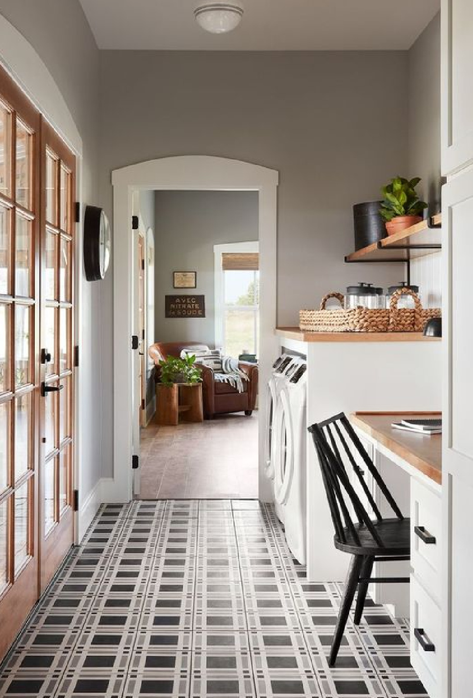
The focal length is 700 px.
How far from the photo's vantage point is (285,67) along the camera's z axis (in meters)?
4.52

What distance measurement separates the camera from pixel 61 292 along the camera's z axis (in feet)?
11.4

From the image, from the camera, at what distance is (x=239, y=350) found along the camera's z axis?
9.66m

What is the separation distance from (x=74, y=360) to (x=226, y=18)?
1986mm

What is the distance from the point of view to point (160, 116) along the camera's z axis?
4509 millimetres

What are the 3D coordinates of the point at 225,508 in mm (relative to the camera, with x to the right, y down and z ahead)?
(-70, 1013, 4465)

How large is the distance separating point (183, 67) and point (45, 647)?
3.51 metres

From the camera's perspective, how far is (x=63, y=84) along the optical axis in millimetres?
3404

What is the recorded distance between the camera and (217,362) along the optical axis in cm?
859

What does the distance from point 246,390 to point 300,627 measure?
5.78 meters

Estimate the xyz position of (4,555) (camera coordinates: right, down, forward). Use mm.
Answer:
(-821, 728, 2486)

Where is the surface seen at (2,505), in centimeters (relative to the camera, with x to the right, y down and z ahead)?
(-82, 55, 245)

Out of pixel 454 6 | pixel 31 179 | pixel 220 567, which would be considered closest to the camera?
pixel 454 6

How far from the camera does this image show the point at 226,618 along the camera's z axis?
2.83 m

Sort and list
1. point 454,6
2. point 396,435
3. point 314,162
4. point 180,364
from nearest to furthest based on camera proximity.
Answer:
point 454,6 < point 396,435 < point 314,162 < point 180,364

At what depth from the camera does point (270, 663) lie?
245 cm

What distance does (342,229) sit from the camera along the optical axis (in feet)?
15.0

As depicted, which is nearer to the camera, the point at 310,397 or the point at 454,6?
the point at 454,6

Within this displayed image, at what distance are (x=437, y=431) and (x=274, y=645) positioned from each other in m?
1.00

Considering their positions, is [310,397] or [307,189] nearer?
[310,397]

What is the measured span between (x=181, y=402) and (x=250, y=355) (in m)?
1.55

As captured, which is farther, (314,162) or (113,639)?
(314,162)

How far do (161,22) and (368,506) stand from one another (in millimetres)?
2983
